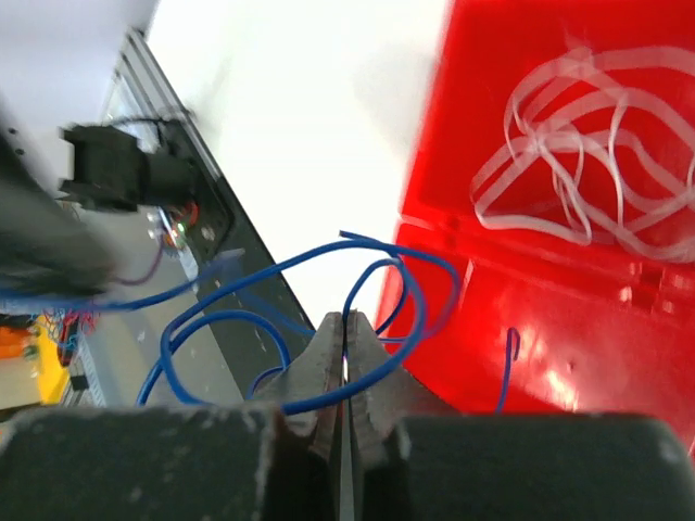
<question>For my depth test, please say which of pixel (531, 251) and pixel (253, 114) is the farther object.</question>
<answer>pixel (253, 114)</answer>
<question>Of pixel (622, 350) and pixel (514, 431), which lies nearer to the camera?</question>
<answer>pixel (514, 431)</answer>
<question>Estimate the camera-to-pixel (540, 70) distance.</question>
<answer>27.4 centimetres</answer>
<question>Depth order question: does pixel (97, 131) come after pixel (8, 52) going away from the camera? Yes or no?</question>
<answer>no</answer>
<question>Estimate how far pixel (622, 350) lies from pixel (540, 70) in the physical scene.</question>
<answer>16.6 centimetres</answer>
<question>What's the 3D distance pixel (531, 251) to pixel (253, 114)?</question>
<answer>35.9 centimetres</answer>
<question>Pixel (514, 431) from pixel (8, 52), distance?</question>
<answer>82.3 centimetres</answer>
